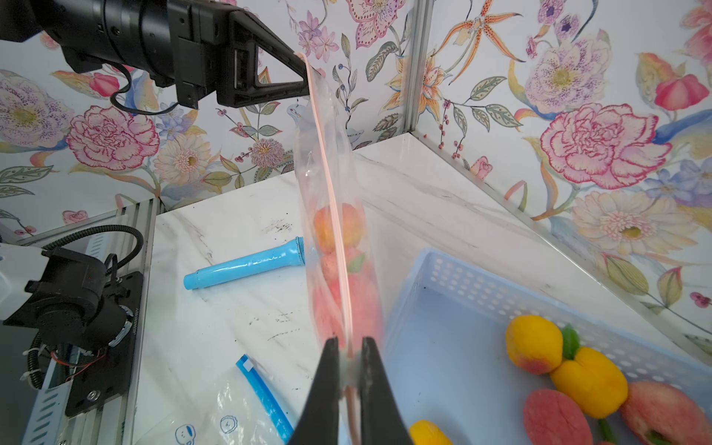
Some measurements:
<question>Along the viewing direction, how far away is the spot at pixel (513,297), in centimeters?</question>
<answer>The depth is 33.5 centimeters.</answer>
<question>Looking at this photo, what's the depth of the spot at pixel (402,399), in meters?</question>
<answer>I'd say 0.319 meters.</answer>
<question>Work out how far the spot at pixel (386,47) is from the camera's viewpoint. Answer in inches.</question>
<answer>25.8 inches or so.</answer>
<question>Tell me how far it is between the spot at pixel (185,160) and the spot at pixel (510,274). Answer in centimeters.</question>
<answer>I get 73.1 centimeters.</answer>
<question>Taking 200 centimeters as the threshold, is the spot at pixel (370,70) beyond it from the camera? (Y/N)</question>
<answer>N</answer>
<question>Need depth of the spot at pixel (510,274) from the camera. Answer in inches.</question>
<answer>17.0 inches.</answer>
